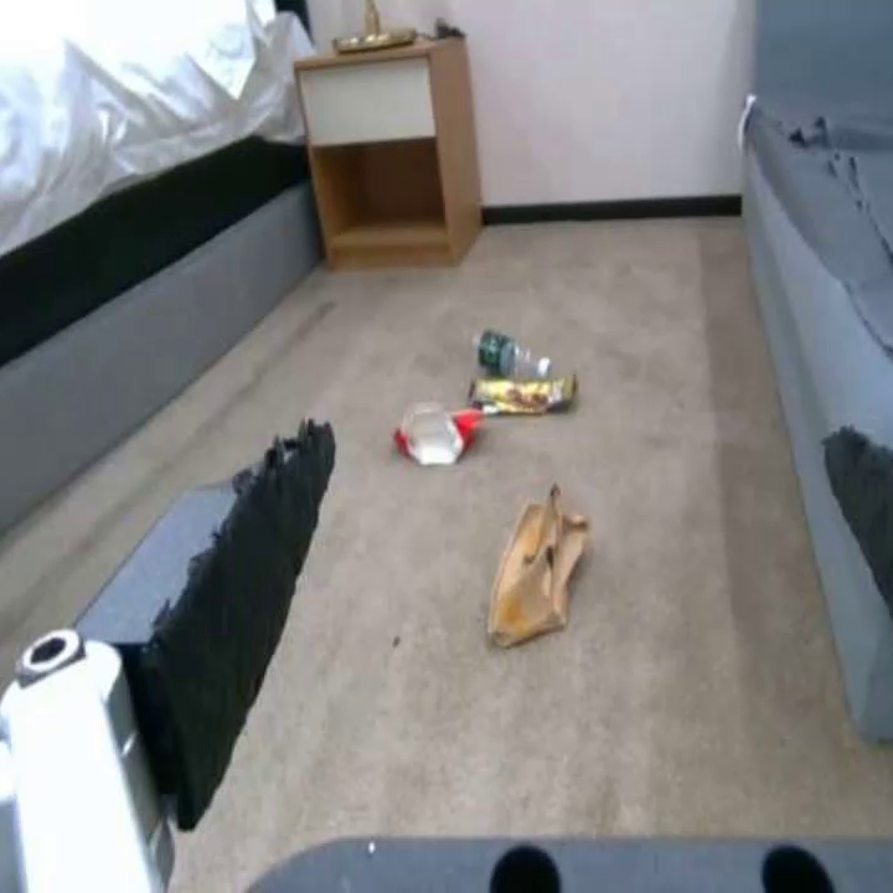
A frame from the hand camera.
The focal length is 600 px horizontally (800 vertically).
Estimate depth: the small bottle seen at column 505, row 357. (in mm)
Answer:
1211 millimeters
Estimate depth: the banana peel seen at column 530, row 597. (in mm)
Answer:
737 millimeters
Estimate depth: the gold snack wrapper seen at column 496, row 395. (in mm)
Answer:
1148 millimeters
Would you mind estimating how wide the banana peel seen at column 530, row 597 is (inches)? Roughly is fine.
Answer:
4 inches
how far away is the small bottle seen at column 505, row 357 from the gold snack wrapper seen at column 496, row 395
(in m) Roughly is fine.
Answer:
0.09 meters
